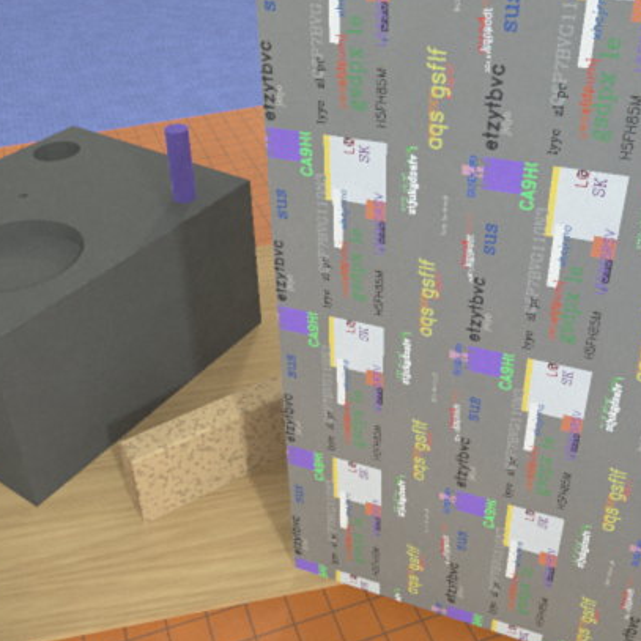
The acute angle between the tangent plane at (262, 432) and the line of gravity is 0°.
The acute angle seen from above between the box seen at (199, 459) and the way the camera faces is 58°.
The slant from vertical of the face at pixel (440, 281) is 0°.
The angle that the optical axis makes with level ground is 37°.
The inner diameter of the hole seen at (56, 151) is 2.2 centimeters.
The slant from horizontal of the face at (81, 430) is 90°.
